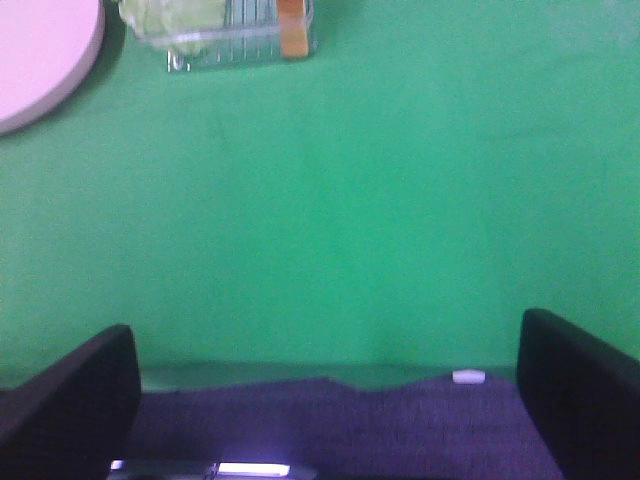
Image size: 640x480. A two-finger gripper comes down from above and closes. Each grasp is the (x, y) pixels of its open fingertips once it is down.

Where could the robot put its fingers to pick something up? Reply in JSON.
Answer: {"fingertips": [[474, 351], [479, 402]]}

